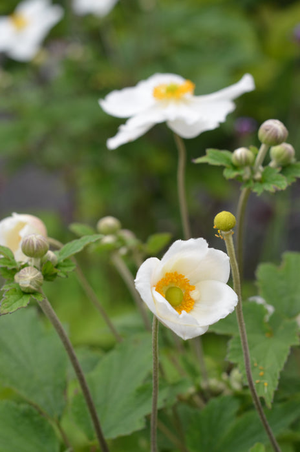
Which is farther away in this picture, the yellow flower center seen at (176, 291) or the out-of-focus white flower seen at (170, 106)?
out-of-focus white flower
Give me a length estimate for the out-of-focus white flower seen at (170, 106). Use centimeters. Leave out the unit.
7.8
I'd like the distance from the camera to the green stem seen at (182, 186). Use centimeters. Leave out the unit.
38.1
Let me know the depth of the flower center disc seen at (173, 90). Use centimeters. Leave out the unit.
41.3
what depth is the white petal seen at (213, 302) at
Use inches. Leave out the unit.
11.4
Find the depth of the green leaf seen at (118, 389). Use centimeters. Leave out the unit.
34.2
